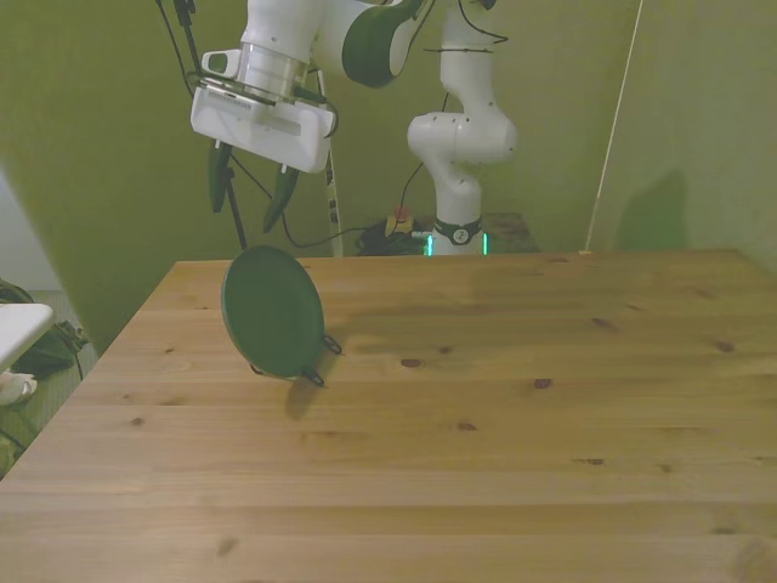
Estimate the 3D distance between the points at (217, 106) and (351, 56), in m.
0.187
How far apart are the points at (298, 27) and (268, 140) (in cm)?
13.6
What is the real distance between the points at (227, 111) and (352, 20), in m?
0.198
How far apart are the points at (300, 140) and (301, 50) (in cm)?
10.6
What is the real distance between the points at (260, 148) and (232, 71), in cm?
9.5
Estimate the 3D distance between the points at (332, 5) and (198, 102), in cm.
21.5
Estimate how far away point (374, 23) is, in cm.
57.9
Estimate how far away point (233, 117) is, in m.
0.617
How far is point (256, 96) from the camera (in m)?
0.585
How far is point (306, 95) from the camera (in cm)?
58.8
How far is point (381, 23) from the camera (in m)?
0.581
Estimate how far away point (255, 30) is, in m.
0.555
